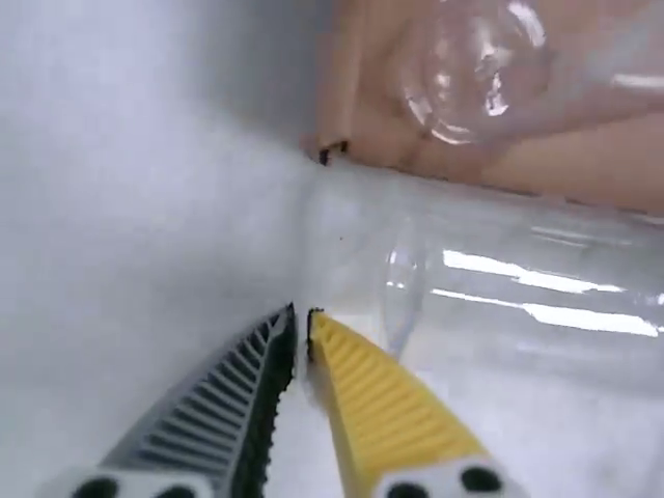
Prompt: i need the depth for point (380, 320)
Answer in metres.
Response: Approx. 0.145 m

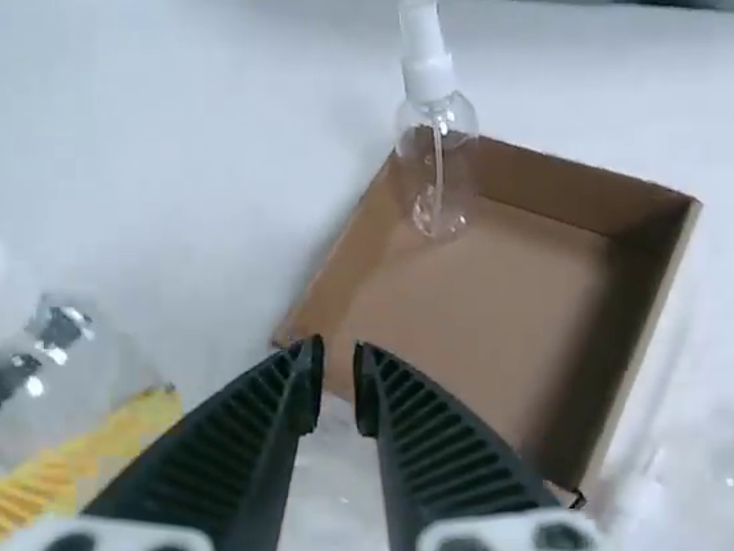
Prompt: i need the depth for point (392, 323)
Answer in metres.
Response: Approx. 0.363 m

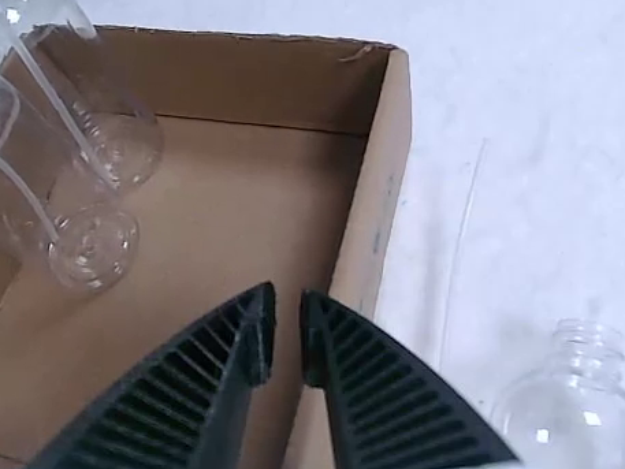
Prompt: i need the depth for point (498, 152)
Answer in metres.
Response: Approx. 0.304 m

